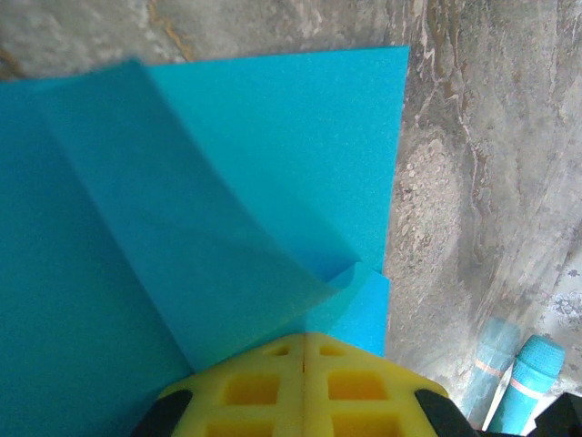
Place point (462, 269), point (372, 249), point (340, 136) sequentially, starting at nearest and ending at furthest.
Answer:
point (340, 136) < point (372, 249) < point (462, 269)

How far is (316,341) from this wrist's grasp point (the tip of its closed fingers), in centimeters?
1.3

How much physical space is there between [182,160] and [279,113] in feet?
0.067

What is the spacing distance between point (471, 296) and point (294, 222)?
16.7cm

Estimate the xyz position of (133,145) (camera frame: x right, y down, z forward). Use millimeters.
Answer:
(-24, -11, 52)

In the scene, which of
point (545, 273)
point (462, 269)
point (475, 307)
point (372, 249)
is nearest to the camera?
point (372, 249)

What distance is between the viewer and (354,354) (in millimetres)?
76

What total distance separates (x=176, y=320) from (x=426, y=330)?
0.132 m

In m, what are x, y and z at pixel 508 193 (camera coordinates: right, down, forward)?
(0.115, -0.014, 0.191)

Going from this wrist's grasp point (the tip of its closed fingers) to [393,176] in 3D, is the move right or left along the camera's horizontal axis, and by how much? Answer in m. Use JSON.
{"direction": "right", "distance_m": 0.026}

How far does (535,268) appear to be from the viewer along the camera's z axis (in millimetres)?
342

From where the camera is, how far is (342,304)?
0.102m

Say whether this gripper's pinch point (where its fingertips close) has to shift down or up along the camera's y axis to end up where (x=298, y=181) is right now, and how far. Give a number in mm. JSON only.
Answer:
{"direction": "up", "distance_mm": 43}

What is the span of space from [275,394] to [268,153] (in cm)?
4.7

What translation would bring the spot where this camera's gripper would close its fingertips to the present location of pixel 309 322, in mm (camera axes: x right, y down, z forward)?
(2, -8, 0)

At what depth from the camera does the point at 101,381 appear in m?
0.061

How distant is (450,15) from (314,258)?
7.5cm

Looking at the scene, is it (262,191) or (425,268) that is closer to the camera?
(262,191)

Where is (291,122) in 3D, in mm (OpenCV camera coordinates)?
(-1, -19, 69)

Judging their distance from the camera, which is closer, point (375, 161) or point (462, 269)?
point (375, 161)

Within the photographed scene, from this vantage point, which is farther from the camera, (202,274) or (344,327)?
(344,327)

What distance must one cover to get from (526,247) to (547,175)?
0.060m

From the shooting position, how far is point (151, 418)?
5.5 centimetres

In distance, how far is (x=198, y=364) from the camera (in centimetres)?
7.2

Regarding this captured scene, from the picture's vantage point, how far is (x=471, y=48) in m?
0.110

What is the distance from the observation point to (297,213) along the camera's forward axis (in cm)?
7.9

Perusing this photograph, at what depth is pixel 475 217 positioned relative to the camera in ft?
0.536
